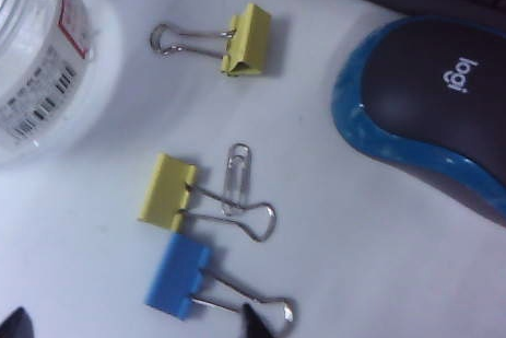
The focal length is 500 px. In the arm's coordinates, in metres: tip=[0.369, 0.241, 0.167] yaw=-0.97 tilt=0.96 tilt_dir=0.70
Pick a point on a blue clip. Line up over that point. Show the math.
Blue clip: pixel (180, 275)
Where the gripper would land: (192, 322)
Error right in the picture ≈ -0.003 m
Error up in the picture ≈ 0.014 m
Picture right, in the arm's axes = (cos(yaw), sin(yaw)) = (cos(-0.97), sin(-0.97)) = (0.565, -0.825)
Picture up, in the arm's axes = (-sin(yaw), cos(yaw)) = (0.825, 0.565)
Move = error right * picture right + error up * picture up = -0.003 * (0.565, -0.825) + 0.014 * (0.825, 0.565) = (0.010, 0.010) m
Goal = tip + move = (0.369, 0.241) + (0.010, 0.010) = (0.379, 0.251) m
Length of the move = sqrt(0.010^2 + 0.010^2) = 0.014 m
Lined up already (within 0.02 m)? 0.014 < 0.02, so yes
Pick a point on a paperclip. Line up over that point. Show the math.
Paperclip: pixel (238, 175)
Where the gripper would land: (192, 322)
Error right in the picture ≈ 0.017 m
Error up in the picture ≈ 0.050 m
Picture right, in the arm's axes = (cos(yaw), sin(yaw)) = (cos(-0.97), sin(-0.97)) = (0.565, -0.825)
Picture up, in the arm's axes = (-sin(yaw), cos(yaw)) = (0.825, 0.565)
Move = error right * picture right + error up * picture up = 0.017 * (0.565, -0.825) + 0.050 * (0.825, 0.565) = (0.051, 0.014) m
Goal = tip + move = (0.369, 0.241) + (0.051, 0.014) = (0.420, 0.255) m
Length of the move = sqrt(0.051^2 + 0.014^2) = 0.053 m
Lined up already (within 0.02 m)? 0.053 >= 0.02, so no
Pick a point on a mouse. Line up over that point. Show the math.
Mouse: pixel (442, 120)
Where the gripper would land: (192, 322)
Error right in the picture ≈ 0.078 m
Error up in the picture ≈ 0.056 m
Picture right, in the arm's axes = (cos(yaw), sin(yaw)) = (cos(-0.97), sin(-0.97)) = (0.565, -0.825)
Picture up, in the arm's axes = (-sin(yaw), cos(yaw)) = (0.825, 0.565)
Move = error right * picture right + error up * picture up = 0.078 * (0.565, -0.825) + 0.056 * (0.825, 0.565) = (0.090, -0.033) m
Goal = tip + move = (0.369, 0.241) + (0.090, -0.033) = (0.459, 0.208) m
Length of the move = sqrt(0.090^2 + (-0.033)^2) = 0.096 m
Lined up already (within 0.02 m)? 0.096 >= 0.02, so no
